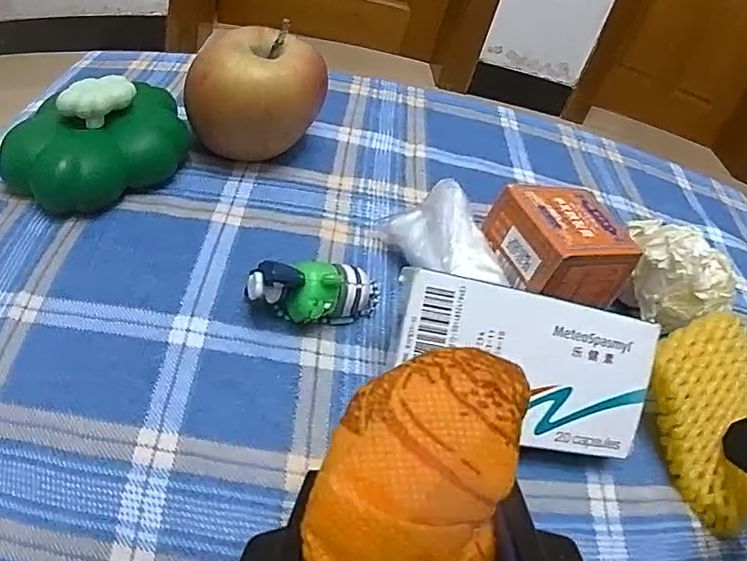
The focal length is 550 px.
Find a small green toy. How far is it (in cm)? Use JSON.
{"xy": [313, 291], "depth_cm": 18.4}
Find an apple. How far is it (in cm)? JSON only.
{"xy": [257, 93], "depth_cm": 21.4}
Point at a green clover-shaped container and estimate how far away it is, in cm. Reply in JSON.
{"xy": [92, 153], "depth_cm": 19.1}
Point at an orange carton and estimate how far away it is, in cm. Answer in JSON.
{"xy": [558, 244], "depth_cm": 19.3}
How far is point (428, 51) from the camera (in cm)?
171.1
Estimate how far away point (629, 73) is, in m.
1.813
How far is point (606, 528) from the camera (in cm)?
17.5
